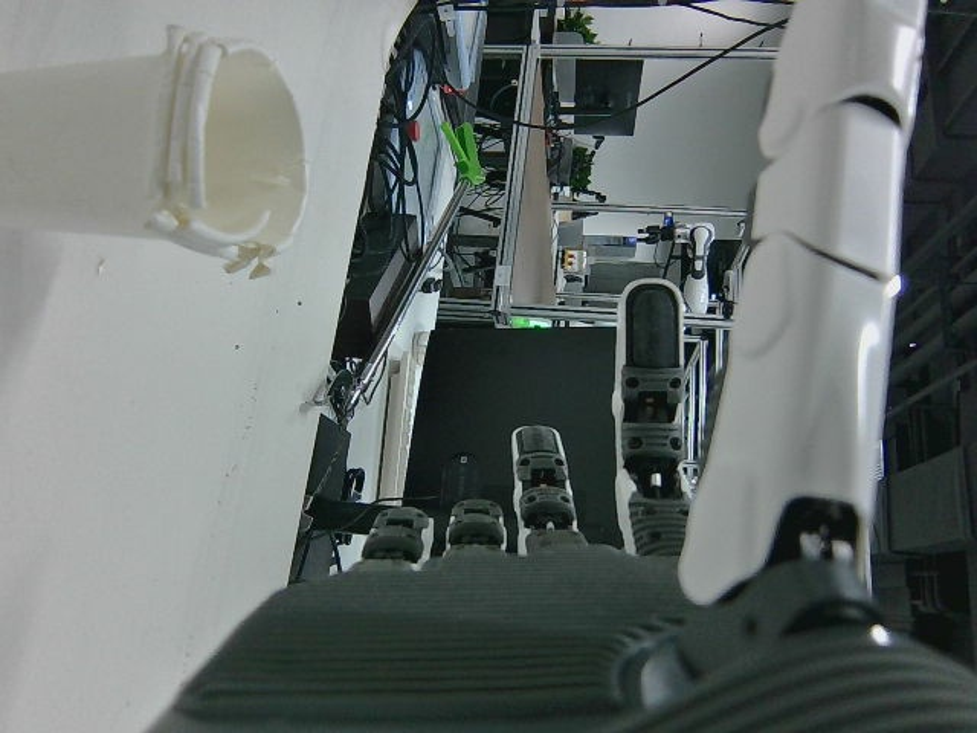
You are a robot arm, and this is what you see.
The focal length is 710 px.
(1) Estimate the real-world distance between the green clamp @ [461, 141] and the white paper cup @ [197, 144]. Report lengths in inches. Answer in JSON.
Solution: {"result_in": 38.5}
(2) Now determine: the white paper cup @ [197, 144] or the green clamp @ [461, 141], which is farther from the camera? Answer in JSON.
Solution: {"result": "green clamp"}
